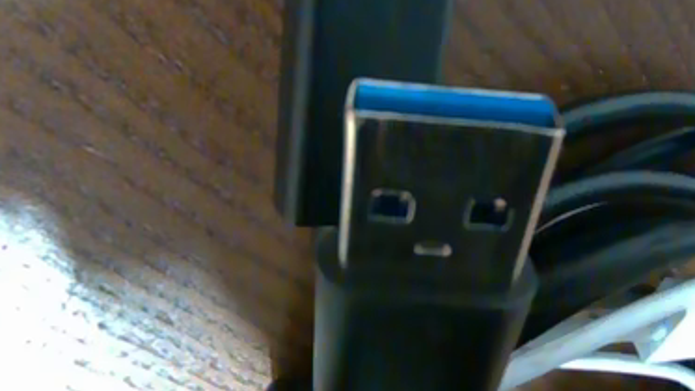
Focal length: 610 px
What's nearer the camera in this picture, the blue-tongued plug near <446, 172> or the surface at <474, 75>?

the blue-tongued plug near <446, 172>

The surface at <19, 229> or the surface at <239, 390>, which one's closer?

the surface at <19, 229>

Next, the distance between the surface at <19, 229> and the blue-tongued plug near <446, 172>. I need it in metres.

0.051 m

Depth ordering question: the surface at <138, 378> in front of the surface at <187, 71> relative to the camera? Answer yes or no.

no

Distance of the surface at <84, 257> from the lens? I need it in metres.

0.075 m

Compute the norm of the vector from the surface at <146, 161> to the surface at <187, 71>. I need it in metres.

0.012 m

